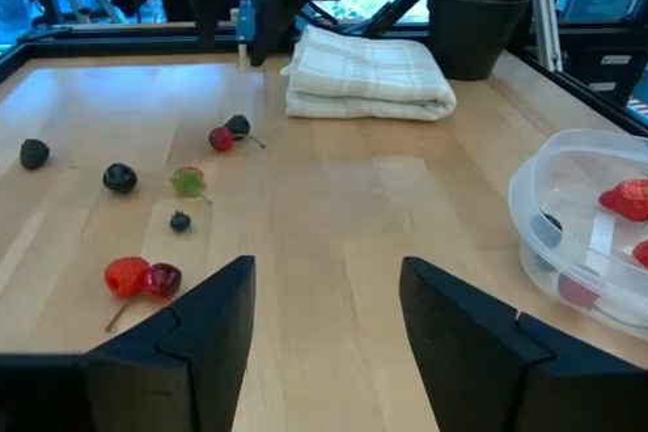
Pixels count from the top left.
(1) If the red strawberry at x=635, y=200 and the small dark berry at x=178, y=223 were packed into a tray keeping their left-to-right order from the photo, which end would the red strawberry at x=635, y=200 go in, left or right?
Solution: right
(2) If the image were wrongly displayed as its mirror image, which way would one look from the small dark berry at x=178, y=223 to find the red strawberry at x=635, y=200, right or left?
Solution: left
